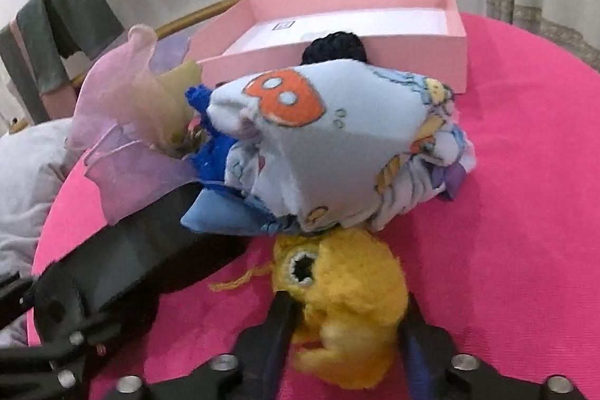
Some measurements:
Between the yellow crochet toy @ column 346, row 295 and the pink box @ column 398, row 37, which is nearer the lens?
yellow crochet toy
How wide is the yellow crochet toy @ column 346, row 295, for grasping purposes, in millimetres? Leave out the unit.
36
